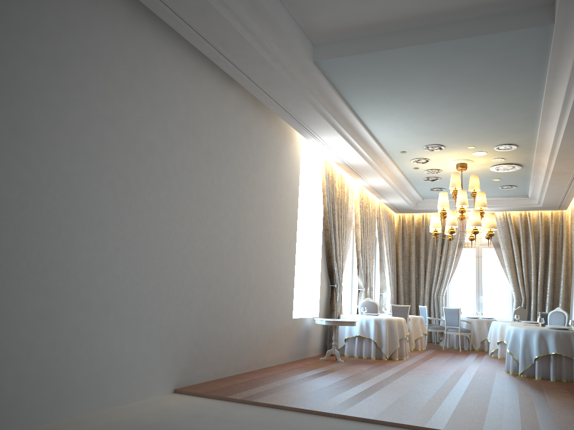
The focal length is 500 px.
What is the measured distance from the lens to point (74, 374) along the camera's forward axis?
452cm

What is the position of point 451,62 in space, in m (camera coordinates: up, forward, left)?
(2.02, 6.58, -2.18)

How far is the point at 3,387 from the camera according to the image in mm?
3881

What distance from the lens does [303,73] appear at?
6.95 meters

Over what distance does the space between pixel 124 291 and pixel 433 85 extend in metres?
5.16

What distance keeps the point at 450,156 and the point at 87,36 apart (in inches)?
318

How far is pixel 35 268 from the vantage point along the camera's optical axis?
4.17 m

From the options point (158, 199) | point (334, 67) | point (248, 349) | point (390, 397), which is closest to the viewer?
point (158, 199)

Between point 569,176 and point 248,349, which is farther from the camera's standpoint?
point 569,176

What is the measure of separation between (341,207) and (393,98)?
3.88 meters

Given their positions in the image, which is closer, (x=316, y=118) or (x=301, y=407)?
(x=301, y=407)

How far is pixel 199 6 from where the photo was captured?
515 centimetres

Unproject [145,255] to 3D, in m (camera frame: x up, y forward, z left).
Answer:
(-0.44, 5.43, 1.55)

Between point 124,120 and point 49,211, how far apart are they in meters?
1.34

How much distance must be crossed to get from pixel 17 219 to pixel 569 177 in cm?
1091

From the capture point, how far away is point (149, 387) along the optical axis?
5454 mm

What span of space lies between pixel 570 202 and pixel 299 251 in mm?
7916

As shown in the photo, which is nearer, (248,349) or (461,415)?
(461,415)

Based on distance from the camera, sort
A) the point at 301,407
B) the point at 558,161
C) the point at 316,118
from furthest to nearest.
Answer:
the point at 558,161
the point at 316,118
the point at 301,407

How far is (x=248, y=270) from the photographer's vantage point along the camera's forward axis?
756 centimetres

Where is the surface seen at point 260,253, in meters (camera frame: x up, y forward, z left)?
(-0.62, 7.94, 0.42)

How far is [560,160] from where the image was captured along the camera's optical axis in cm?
972

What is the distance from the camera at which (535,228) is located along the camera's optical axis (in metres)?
14.9
